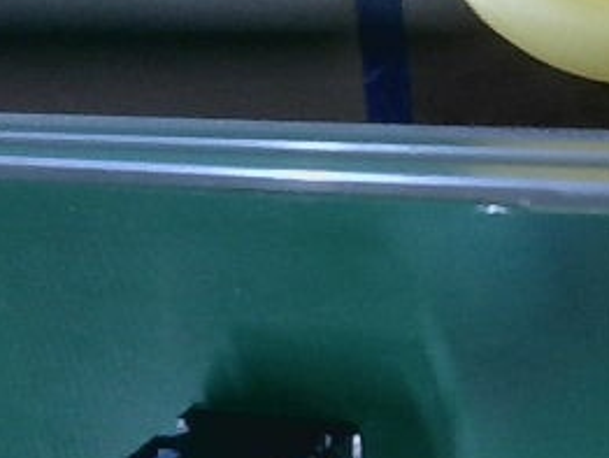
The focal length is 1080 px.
Along the viewing direction, how far away is the point at <584, 245>? Spell it out.

fifteen centimetres

Looking at this photo, what's the depth of the point at <542, 363>? Spell it out.

sixteen centimetres

What's the straight distance from the point at <105, 280> over to the point at <424, 194>? Spell it out.

six centimetres

How far from the camera would you say the point at <424, 194> is? Spell it out.

fifteen centimetres

How far away does the point at <335, 201> sit from the point where this was shot? Spell it out.

sixteen centimetres

How far away from the viewer does the point at <105, 280> sit? Spell it out.

eighteen centimetres

Measure the point at <498, 263> to the point at <352, 136>, straight line. Spell it out.

three centimetres

Is the camera more than 10 centimetres away from the point at <498, 263>?

yes

